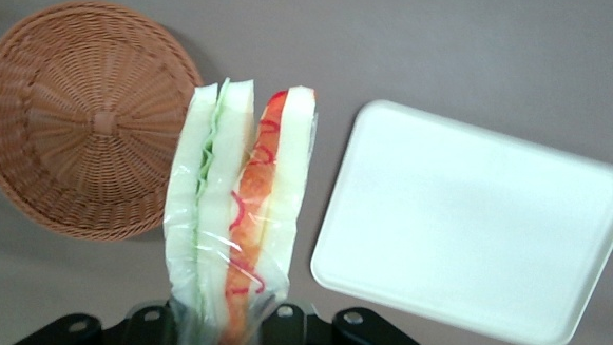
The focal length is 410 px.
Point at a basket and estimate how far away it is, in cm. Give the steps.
Location: (83, 92)
Edges: (47, 227), (111, 4)
Span in pixels = √((111 − 47)² + (227 − 4)²) = 232 px
True span ≈ 29.0 cm
Depth = focal length × true span ÷ span in pixels = 410 × 29.0 ÷ 232 = 51.2 cm
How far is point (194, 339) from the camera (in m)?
0.124
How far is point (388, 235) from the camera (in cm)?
55.9
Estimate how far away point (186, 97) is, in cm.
52.7
